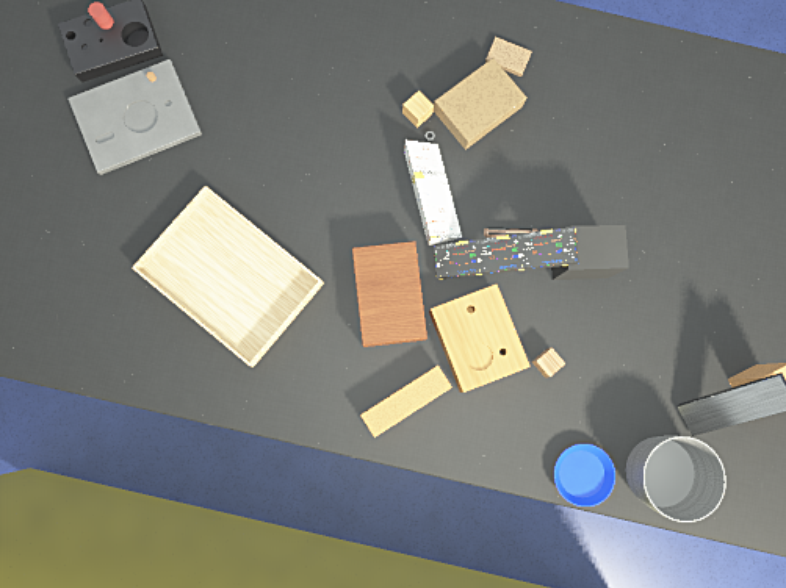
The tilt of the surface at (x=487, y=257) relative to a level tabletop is 28°.
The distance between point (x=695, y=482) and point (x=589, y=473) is 5.7 inches.
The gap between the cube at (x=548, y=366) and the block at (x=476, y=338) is 0.5 inches.
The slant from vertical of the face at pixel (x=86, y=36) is 89°.
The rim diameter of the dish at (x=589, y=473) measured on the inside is 3.2 inches.
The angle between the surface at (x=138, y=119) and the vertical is 90°.
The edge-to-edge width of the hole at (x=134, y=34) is 1.5 inches.
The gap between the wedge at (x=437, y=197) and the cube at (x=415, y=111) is 1.2 inches.
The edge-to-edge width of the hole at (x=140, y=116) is 1.9 inches.
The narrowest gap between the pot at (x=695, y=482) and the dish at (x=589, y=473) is 0.7 inches.
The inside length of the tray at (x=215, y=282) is 8.0 inches.
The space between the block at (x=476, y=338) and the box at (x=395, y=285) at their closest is 0.4 inches.
